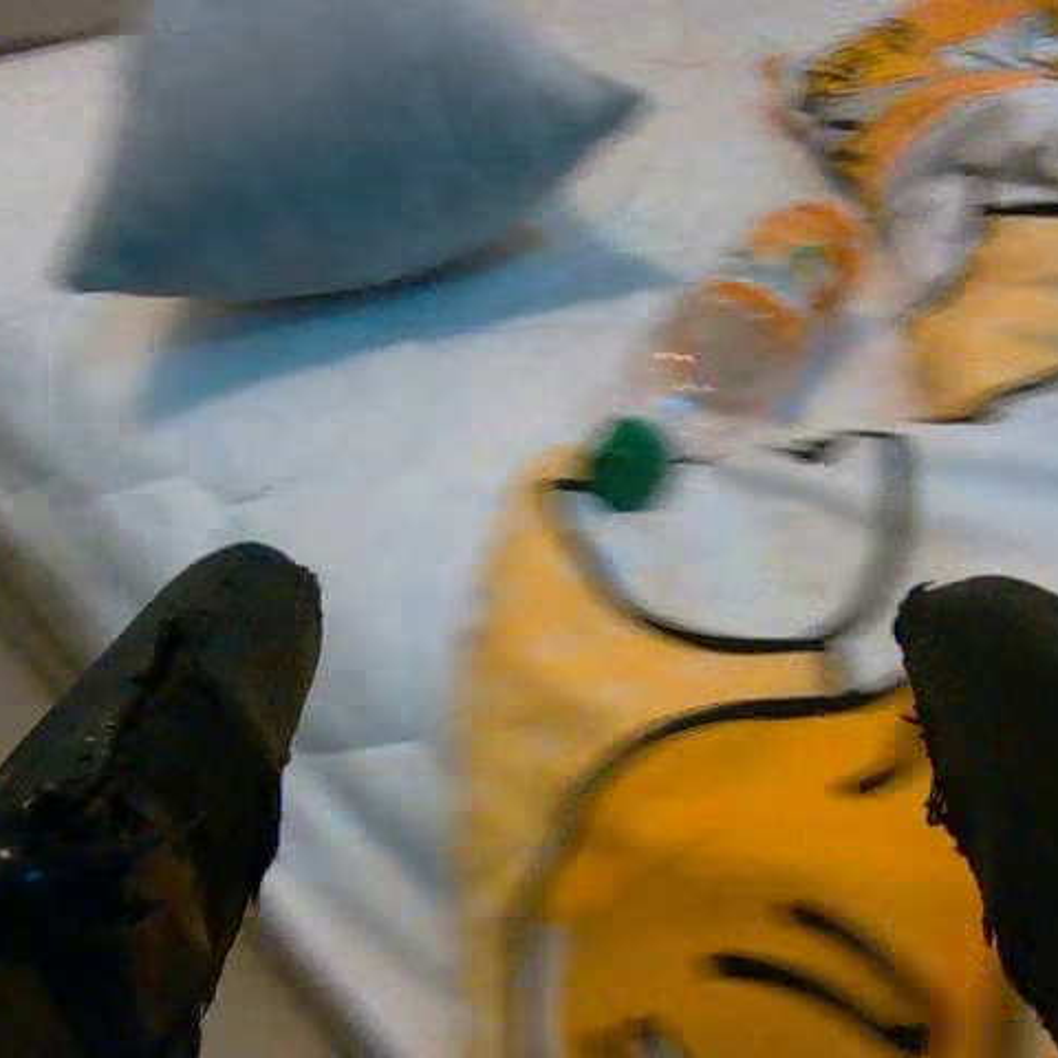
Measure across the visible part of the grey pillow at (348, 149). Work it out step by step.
True size ≈ 20.5 cm
Endpoints: (115, 149), (585, 149)
Apparent size = 585 - 115 = 470 px
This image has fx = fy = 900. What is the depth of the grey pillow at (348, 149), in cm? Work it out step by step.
Distance from the camera = focal length × true size / apparent size = 900 × 20.5 / 470 = 39.3 cm
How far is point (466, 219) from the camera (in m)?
0.414
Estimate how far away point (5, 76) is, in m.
0.890
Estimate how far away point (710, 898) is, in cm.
20.3
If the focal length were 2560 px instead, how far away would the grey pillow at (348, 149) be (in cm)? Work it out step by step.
Distance from the camera = focal length × true size / apparent size = 2560 × 20.5 / 470 = 111.7 cm
